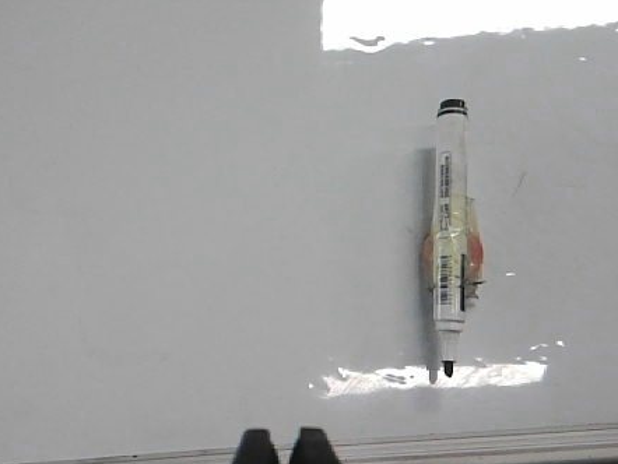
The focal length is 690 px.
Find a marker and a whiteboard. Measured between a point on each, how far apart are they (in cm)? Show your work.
Marker: pixel (452, 201), depth ≈ 33.1 cm
Whiteboard: pixel (132, 211), depth ≈ 35.7 cm
Gap across the image ≈ 15.9 cm
Depth gap = 35.7 - 33.1 = 2.6 cm
Distance = sqrt(gap across the image^2 + depth gap^2) = sqrt(15.9^2 + 2.6^2) = 16.1 cm
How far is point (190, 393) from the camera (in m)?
0.33
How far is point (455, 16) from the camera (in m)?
0.39
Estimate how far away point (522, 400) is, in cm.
33.5
